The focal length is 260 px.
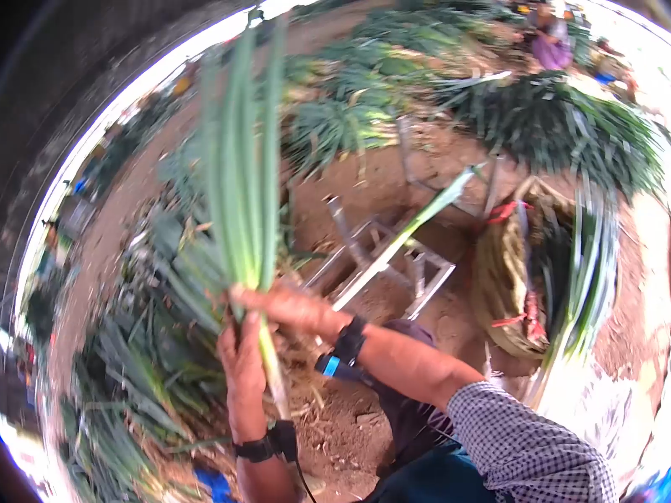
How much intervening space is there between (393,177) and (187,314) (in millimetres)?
1081

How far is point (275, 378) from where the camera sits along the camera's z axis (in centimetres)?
37.3

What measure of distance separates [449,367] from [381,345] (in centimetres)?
10.2

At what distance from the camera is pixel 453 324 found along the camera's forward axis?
83.7cm

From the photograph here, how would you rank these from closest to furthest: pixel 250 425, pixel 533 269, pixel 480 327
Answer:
pixel 250 425 < pixel 533 269 < pixel 480 327

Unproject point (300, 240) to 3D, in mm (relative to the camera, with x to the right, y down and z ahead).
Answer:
(-161, -49, 1194)

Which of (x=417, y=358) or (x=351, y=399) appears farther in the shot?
(x=351, y=399)

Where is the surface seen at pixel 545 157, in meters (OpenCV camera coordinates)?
(1.061, -0.502, 0.931)

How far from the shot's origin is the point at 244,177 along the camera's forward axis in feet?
1.078

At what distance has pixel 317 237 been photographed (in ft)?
3.880

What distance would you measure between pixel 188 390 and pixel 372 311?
77.5cm

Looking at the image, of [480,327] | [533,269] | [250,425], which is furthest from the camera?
[480,327]

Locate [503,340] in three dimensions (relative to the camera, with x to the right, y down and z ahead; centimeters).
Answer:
(54.6, 29.2, 67.8)

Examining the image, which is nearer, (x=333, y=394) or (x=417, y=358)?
(x=417, y=358)

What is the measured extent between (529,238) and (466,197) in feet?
1.318

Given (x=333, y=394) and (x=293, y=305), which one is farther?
(x=333, y=394)

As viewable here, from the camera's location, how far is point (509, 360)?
69.3 cm

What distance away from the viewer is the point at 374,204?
1.182m

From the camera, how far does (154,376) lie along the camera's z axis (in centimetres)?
71.3

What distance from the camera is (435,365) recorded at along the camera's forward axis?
30.8cm

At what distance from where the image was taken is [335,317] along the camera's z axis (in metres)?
0.358

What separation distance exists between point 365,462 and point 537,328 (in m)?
0.717

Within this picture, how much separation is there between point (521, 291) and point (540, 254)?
0.152m
